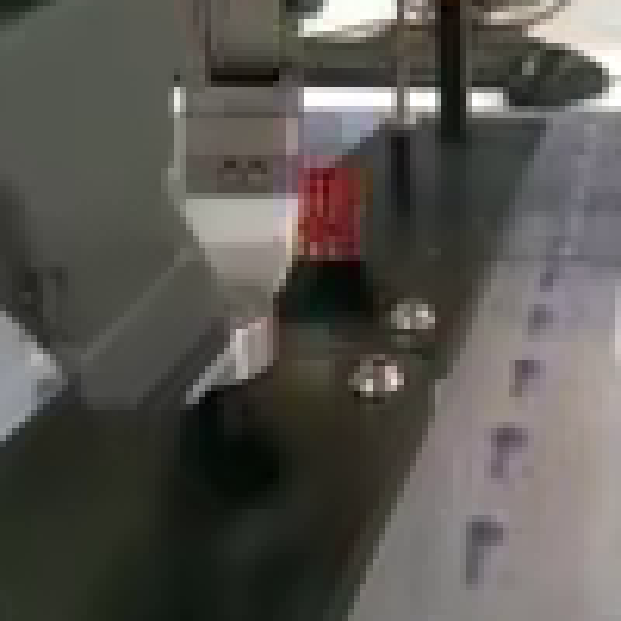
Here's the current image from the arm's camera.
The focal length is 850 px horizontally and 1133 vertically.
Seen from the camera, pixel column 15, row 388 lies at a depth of 18.7 centimetres.
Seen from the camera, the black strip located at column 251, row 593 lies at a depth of 11.3 centimetres.
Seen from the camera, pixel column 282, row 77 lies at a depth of 14.2 centimetres.
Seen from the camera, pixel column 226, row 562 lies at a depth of 12.0 centimetres.
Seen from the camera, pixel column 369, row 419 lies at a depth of 14.7 centimetres.
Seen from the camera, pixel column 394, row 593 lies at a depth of 12.0 centimetres.
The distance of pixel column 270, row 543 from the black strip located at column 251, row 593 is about 0.9 centimetres.
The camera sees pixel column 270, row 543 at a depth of 12.2 centimetres.
